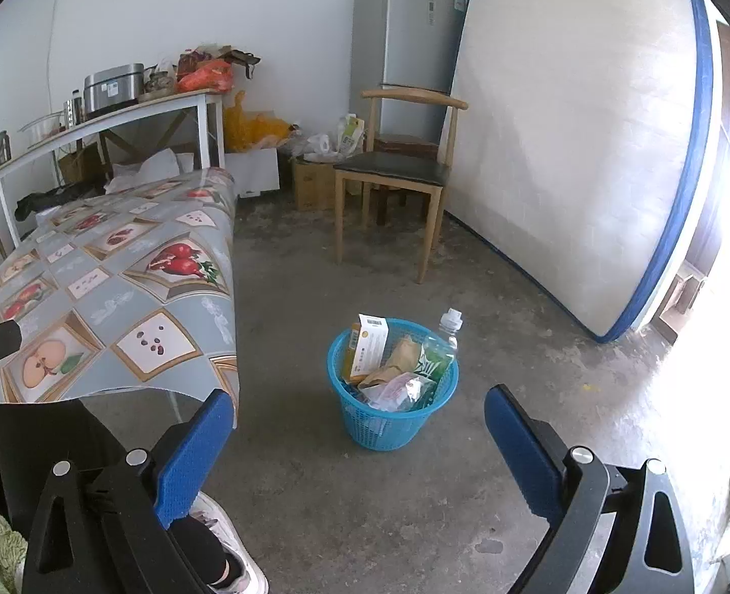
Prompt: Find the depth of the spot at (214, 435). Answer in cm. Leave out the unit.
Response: 8.8

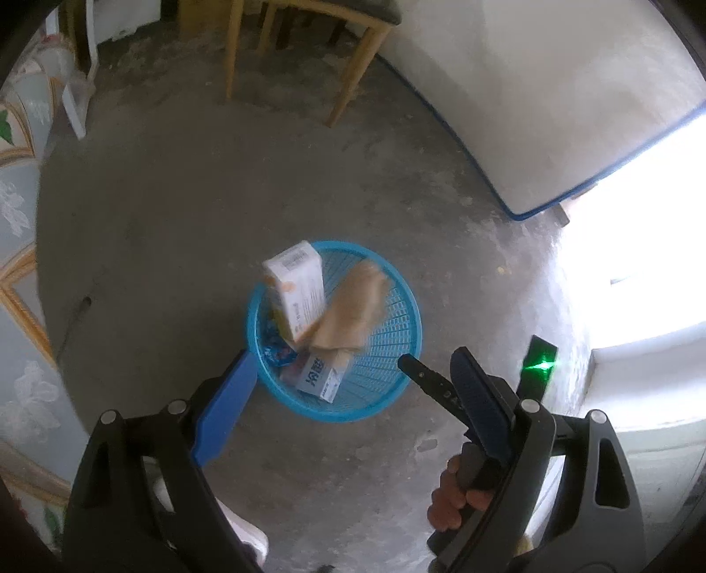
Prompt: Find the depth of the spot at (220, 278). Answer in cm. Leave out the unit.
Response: 50.8

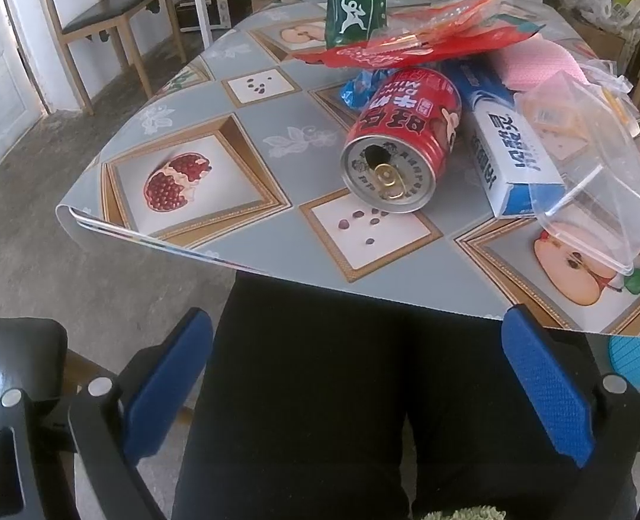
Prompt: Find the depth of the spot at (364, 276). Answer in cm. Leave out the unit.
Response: 20.8

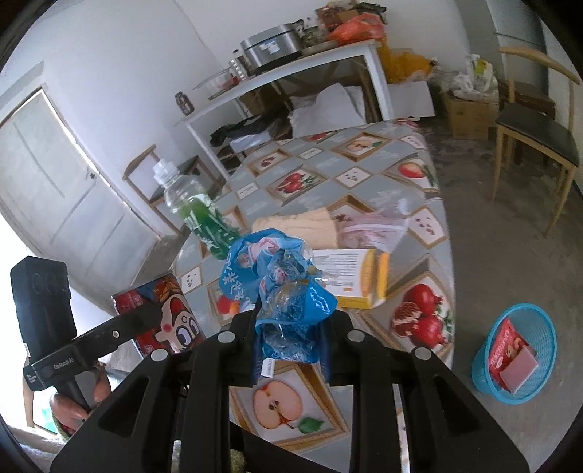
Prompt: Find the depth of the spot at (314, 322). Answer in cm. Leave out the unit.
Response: 8.3

